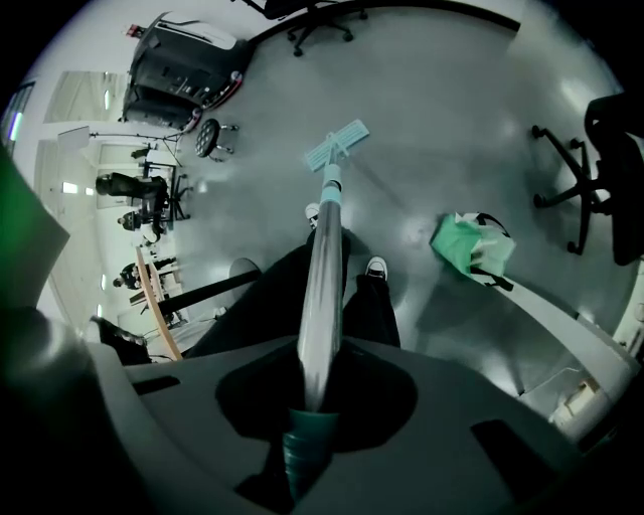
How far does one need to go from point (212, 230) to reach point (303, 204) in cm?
112.8

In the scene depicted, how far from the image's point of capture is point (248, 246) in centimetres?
114.9

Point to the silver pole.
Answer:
[322, 282]

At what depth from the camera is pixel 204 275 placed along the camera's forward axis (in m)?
1.655

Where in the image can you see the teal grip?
(300, 443)

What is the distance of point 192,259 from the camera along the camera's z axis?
176.0 centimetres

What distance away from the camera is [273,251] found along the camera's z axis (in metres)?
1.041

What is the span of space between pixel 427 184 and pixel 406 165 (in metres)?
0.133

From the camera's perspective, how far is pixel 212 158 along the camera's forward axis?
1050 mm

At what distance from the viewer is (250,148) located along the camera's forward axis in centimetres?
94.9

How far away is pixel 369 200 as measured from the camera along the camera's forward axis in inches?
27.85

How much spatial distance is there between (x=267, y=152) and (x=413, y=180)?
934 millimetres

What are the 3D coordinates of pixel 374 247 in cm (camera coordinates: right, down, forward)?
(26.8, -5.7, 75.1)

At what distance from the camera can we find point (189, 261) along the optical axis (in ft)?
6.046

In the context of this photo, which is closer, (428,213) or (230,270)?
(428,213)

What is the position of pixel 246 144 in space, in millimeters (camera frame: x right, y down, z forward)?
(-602, -908, 960)

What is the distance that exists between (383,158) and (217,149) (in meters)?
1.520

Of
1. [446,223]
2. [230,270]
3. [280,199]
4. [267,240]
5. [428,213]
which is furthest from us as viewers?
[230,270]

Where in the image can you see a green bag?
(471, 246)

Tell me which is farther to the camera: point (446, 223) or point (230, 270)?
point (230, 270)
